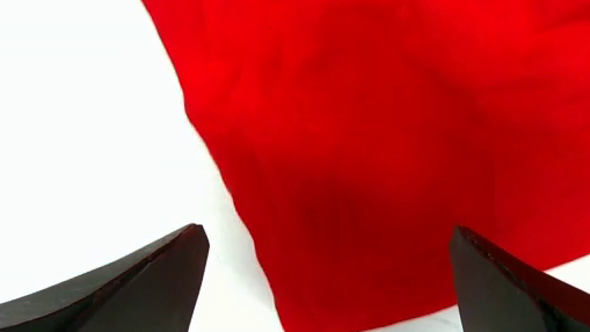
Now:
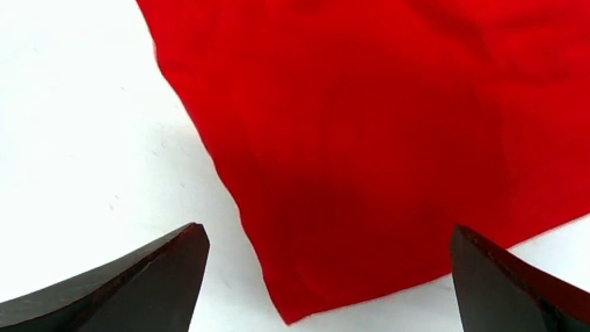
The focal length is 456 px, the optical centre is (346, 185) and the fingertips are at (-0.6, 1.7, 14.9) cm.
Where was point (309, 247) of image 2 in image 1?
[317, 279]
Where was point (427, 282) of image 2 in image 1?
[428, 316]
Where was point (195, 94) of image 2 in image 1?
[217, 135]
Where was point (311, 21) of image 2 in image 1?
[322, 78]
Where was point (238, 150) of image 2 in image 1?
[253, 184]
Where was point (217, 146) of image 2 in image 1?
[235, 182]
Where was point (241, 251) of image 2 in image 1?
[255, 279]
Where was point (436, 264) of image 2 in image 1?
[436, 297]
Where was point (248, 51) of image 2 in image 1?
[265, 100]
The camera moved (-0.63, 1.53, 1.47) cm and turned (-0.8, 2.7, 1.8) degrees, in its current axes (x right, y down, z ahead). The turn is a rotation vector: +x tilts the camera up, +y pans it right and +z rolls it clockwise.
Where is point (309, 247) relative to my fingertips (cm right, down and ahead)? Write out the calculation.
Same point in image 1: (317, 279)
Lens distortion: small
Corrected for the turn = (317, 279) rotated by (0.8, -2.7, -1.8) degrees = (298, 274)
Shift in y = 274 - 247 = 27 px
Pixels from centre = 274 - 185 = 89 px
Depth = (focal length * move down - pixels from centre * move ahead) / shift = (456 * 1.53 - 89 * 1.47) / 27 = (697.68 - 130.83) / 27 = 566.85 / 27 = 21.0 cm
Right of the camera = (x - centre x) * depth / focal length = (309 - 346) * 21.0 / 456 = -1.7 cm
Down from the camera = (y - centre y) * depth / focal length = (247 - 185) * 21.0 / 456 = 2.9 cm
From the fingertips = (right, down, depth) - fingertips = (-1.7, 2.9, 21.0) - (-0.6, 1.7, 14.9) = (-1.1, 1.2, 6.1) cm
Between the fingers? no
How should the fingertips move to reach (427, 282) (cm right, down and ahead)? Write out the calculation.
Same point in image 1: (428, 316)
Lens distortion: small
Corrected for the turn = (428, 316) rotated by (0.8, -2.7, -1.8) degrees = (410, 306)
Shift in y = 306 - 282 = 24 px
Pixels from centre = 306 - 185 = 121 px
Depth = (focal length * move down - pixels from centre * move ahead) / shift = (456 * 1.53 - 121 * 1.47) / 24 = (697.68 - 177.87) / 24 = 519.81 / 24 = 21.7 cm
Right of the camera = (x - centre x) * depth / focal length = (427 - 346) * 21.7 / 456 = 3.9 cm
Down from the camera = (y - centre y) * depth / focal length = (282 - 185) * 21.7 / 456 = 4.6 cm
From the fingertips = (right, down, depth) - fingertips = (3.9, 4.6, 21.7) - (-0.6, 1.7, 14.9) = (4.5, 2.9, 6.8) cm
Between the fingers? no
